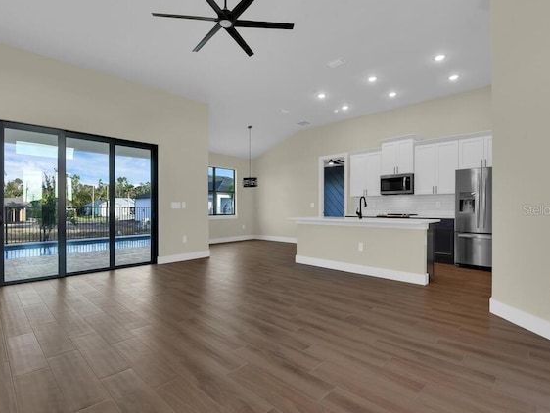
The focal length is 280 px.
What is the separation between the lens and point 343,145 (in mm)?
7581

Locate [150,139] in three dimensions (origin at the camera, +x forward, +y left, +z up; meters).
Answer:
(5.37, 2.40, 1.28)

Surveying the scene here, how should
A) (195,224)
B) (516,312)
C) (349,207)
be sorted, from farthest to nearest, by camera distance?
(349,207) > (195,224) > (516,312)

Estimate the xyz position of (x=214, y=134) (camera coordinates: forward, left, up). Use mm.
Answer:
(7959, 1711, 2030)

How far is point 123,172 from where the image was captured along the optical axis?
201 inches

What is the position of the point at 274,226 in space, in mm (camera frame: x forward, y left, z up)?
(9411, 31, -668)

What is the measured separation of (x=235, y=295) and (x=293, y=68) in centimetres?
380

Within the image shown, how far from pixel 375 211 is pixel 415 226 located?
293cm

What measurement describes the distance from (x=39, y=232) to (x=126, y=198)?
1379 mm

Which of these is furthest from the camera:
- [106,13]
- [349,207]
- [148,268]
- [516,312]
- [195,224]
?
[349,207]

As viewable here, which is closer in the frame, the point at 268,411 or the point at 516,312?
the point at 268,411

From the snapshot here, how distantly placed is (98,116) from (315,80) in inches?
153

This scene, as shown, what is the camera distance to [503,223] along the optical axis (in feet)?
9.58

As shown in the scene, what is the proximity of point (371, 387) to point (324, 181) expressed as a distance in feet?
24.0

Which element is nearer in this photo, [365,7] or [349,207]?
[365,7]

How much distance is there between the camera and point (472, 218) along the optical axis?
523 centimetres

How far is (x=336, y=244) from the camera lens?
16.5ft

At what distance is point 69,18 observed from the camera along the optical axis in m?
3.41

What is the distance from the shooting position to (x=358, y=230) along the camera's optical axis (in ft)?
15.5

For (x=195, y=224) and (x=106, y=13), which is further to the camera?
(x=195, y=224)

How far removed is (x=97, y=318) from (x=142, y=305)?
1.52 ft

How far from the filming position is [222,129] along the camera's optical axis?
25.3ft

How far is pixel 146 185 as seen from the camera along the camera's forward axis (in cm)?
543
